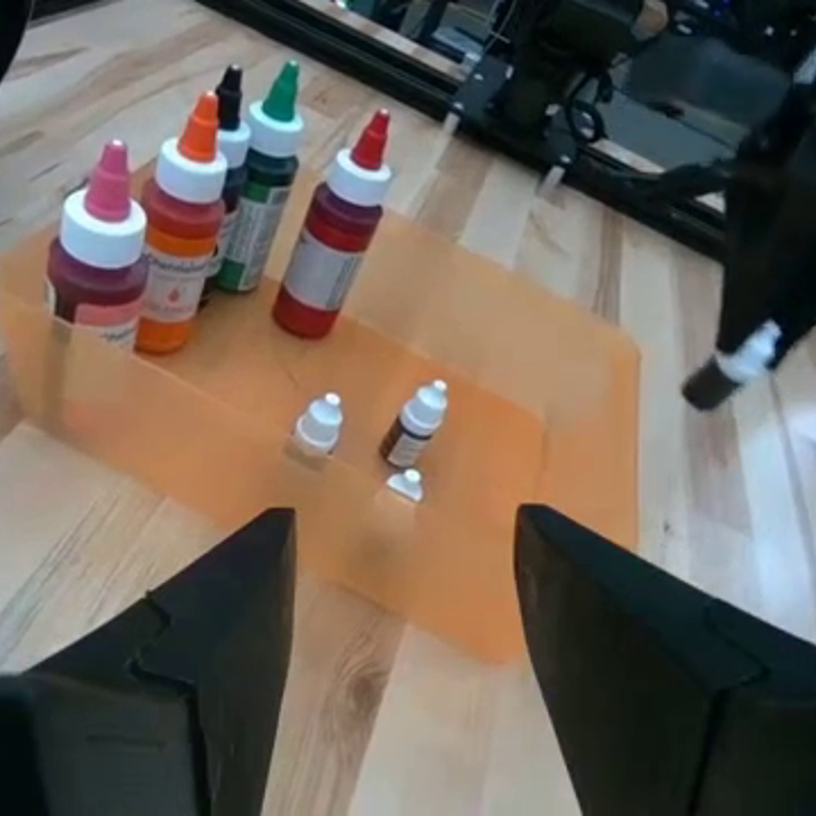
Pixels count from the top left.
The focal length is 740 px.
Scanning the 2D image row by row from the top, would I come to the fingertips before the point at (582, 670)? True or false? True.
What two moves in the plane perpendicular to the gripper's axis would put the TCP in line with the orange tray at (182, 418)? You'd move 0.067 m left and 0.033 m down.
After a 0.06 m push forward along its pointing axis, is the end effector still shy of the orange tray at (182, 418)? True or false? true
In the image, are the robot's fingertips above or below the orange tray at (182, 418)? In the image, the robot's fingertips are below the orange tray at (182, 418).
